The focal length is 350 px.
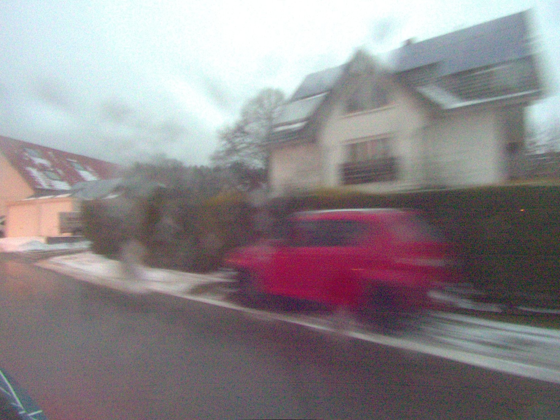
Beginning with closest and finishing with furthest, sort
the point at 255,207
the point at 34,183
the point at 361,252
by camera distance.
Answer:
the point at 361,252
the point at 255,207
the point at 34,183

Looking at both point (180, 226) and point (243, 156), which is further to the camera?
point (243, 156)

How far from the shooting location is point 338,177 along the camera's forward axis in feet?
48.8

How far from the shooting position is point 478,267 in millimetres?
5345

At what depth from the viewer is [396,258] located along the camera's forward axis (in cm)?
434

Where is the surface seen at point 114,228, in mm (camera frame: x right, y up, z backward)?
(-5865, -630, -12432)

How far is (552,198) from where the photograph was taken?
496 centimetres

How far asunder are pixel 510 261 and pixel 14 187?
37539 millimetres

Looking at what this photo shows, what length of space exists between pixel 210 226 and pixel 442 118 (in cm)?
594

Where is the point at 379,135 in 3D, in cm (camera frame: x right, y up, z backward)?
(404, 294, -1415)

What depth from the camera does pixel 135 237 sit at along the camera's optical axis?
36.9ft

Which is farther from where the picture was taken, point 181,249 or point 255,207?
point 181,249

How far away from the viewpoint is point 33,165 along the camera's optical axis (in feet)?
106

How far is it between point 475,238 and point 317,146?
1185 cm

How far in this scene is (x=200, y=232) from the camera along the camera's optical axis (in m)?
9.49

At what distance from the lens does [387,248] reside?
14.5 feet

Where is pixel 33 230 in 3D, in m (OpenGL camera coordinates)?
(-16.03, -1.27, -22.88)

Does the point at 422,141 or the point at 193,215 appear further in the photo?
the point at 422,141

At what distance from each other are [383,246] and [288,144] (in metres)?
13.0

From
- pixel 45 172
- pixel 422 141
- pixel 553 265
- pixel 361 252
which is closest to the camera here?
pixel 361 252

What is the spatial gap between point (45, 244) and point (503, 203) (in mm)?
21166

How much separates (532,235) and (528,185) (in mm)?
707

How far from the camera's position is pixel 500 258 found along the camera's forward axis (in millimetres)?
5204
